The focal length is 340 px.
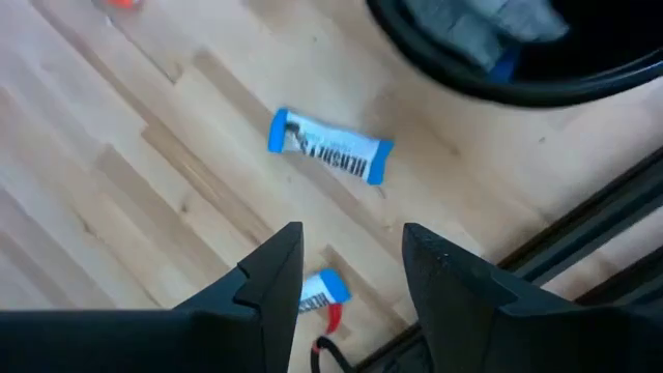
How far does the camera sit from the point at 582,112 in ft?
0.706

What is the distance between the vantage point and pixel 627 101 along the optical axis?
208 millimetres

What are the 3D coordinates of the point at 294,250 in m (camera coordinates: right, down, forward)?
(-0.009, 0.017, 0.087)

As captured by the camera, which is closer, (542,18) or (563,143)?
(542,18)

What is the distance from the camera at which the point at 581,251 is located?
8.59 inches

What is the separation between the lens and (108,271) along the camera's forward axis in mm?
340

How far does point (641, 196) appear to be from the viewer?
0.204m

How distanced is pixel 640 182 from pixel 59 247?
0.499 metres

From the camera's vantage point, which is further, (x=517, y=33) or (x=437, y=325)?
(x=517, y=33)

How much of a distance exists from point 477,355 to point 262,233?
0.240 m

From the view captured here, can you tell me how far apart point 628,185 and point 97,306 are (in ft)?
1.557

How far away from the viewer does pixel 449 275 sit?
2.90 inches

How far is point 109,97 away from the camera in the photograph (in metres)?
0.295

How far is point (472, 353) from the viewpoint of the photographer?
0.216 ft

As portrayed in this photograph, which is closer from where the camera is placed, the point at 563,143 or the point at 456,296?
the point at 456,296

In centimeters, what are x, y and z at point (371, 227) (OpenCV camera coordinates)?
(3.3, 3.4, 26.5)

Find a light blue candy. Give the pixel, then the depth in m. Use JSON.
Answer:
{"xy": [332, 148], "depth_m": 0.243}

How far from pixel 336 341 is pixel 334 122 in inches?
7.45
